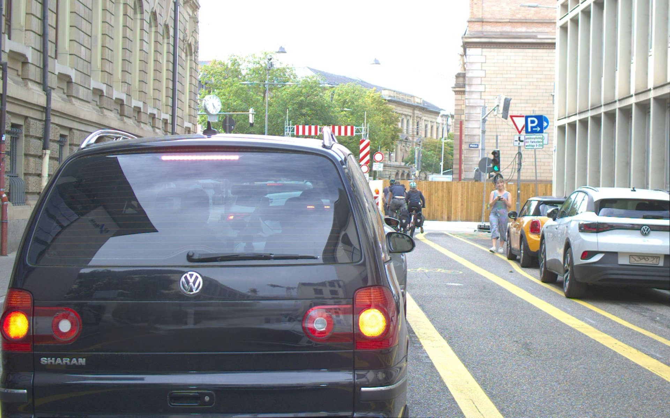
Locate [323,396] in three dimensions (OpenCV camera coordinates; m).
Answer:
(-0.04, 0.75, 4.73)

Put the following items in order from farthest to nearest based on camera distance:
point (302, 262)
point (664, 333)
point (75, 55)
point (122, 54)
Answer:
point (122, 54) → point (75, 55) → point (664, 333) → point (302, 262)

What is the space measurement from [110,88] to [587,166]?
1711 centimetres

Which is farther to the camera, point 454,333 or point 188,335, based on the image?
point 454,333

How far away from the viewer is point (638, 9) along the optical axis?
34.8 metres

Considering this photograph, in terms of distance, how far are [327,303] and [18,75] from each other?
65.1ft

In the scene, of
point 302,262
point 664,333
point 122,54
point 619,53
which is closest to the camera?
point 302,262

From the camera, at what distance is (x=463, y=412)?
8.10 m

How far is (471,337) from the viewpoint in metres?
12.2

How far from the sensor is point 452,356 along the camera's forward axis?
10.8 m

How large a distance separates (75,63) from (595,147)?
19205 millimetres

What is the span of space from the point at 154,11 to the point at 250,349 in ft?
119

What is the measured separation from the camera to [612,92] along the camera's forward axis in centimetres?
3868

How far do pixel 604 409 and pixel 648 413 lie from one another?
341 millimetres

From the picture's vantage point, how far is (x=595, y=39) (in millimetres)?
40675

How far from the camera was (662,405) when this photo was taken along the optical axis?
863cm

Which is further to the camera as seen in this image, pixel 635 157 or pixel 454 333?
pixel 635 157

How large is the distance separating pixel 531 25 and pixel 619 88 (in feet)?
92.1

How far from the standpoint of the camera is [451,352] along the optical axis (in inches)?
432

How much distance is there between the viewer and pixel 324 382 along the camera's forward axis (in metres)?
4.75

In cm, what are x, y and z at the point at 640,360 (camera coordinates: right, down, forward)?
(286, 143, 1111)

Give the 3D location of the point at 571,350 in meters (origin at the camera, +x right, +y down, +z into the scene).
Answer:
(2.28, 1.39, 11.43)

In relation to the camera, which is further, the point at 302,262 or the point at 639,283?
the point at 639,283
